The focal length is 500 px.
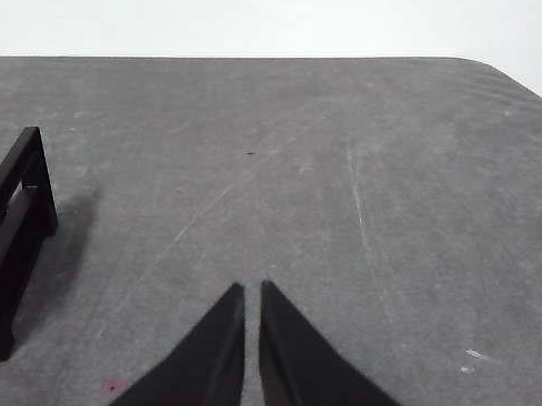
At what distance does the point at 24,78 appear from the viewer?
591mm

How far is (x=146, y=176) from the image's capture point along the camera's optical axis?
41.6 cm

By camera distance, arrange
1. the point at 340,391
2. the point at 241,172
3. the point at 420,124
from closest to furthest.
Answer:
the point at 340,391 < the point at 241,172 < the point at 420,124

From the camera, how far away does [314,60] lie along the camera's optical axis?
0.716 m

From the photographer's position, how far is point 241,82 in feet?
2.040

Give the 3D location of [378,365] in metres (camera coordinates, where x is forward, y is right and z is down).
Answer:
(0.271, 0.056, 0.085)

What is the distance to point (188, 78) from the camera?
0.627 meters

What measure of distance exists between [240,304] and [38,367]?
7.58 inches

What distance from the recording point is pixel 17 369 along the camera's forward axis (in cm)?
25.3

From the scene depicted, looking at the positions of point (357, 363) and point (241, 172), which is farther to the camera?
point (241, 172)

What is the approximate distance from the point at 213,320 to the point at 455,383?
208 millimetres

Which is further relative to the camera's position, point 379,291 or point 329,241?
point 329,241

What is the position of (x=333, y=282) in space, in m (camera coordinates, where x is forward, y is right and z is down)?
(0.323, 0.040, 0.050)

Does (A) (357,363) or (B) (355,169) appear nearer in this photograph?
(A) (357,363)

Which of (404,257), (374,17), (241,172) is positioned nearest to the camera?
(404,257)

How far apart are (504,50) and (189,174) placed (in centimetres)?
56.5

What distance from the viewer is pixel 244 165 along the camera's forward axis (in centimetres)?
44.3

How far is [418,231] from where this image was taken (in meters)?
0.375

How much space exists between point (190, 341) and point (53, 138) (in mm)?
427

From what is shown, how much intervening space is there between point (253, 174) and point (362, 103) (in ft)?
0.713

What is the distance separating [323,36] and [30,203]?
516 millimetres

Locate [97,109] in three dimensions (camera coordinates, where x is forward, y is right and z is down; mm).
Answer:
(528, -187, -101)

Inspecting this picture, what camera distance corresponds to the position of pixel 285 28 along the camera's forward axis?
694mm
